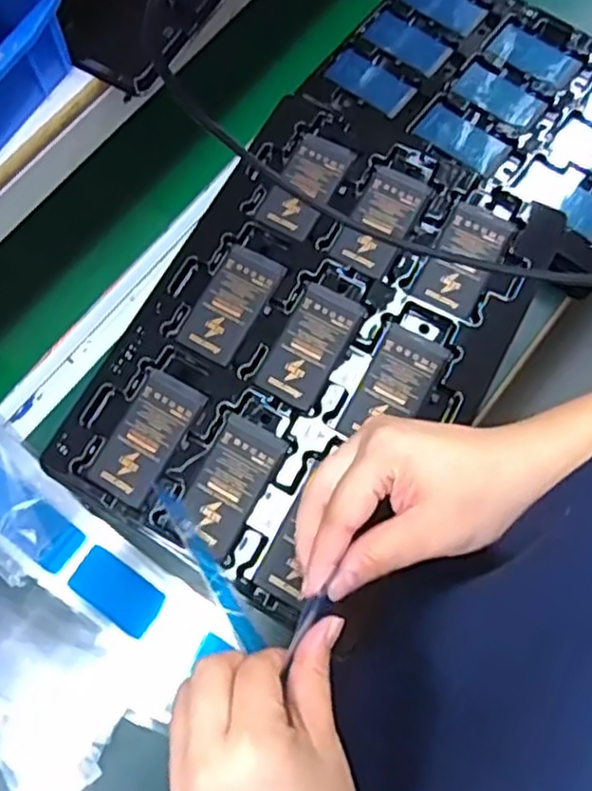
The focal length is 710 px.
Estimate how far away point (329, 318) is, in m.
0.465
